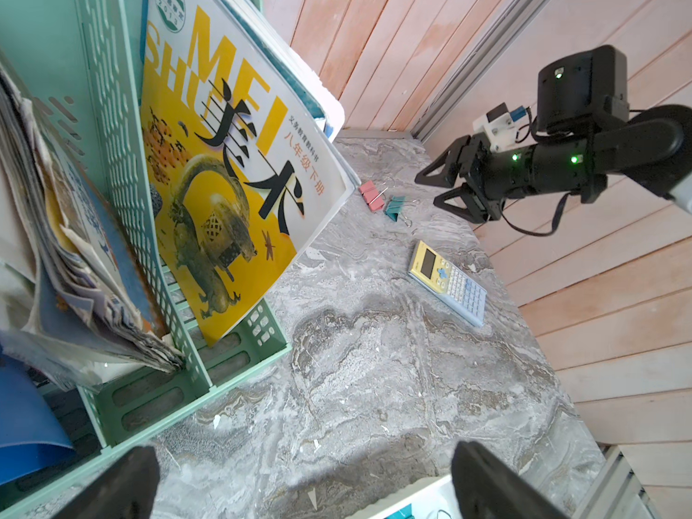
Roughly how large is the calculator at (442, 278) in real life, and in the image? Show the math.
True size ≈ 16.4 cm
Opposite edges: (413, 256), (484, 311)
Apparent size = √((484 − 413)² + (311 − 256)²) = 90 px
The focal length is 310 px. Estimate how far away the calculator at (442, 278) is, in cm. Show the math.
Depth = focal length × true size ÷ apparent size = 310 × 16.4 ÷ 90 = 56.5 cm
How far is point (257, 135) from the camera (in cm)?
20.8
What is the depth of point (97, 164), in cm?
32.1
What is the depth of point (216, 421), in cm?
33.0
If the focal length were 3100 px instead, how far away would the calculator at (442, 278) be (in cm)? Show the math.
Depth = focal length × true size ÷ apparent size = 3100 × 16.4 ÷ 90 = 564.9 cm
